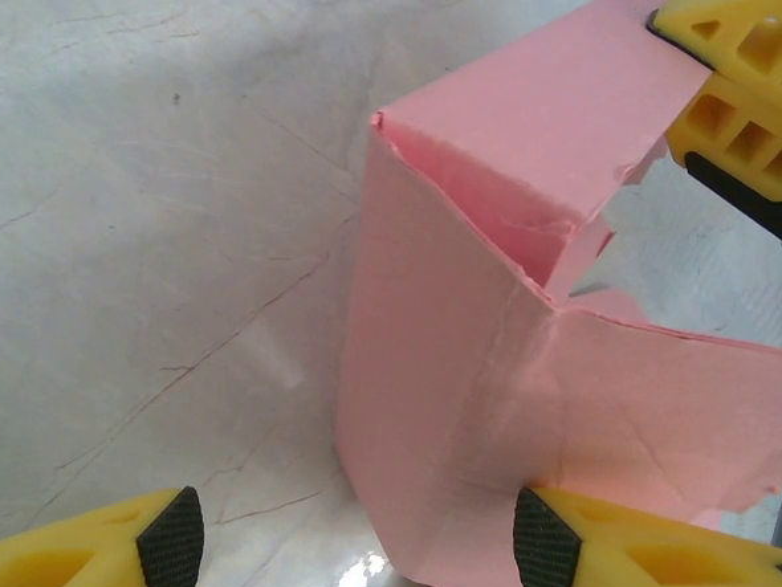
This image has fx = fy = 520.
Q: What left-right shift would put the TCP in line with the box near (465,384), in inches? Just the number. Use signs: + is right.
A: 0.7
